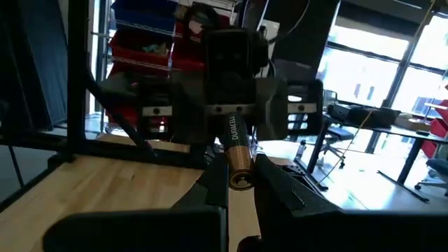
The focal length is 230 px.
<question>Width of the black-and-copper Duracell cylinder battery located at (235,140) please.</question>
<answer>1 centimeter.</answer>
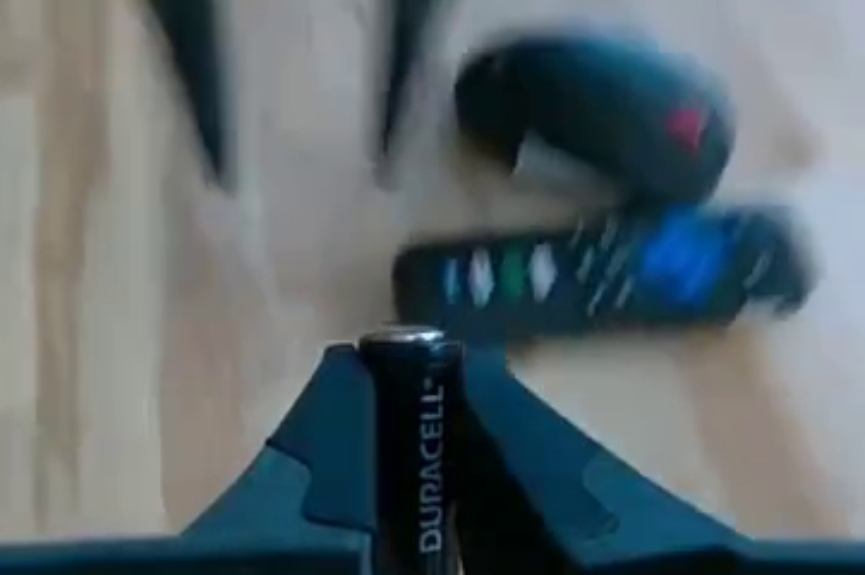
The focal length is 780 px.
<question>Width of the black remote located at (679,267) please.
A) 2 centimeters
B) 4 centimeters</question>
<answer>B</answer>
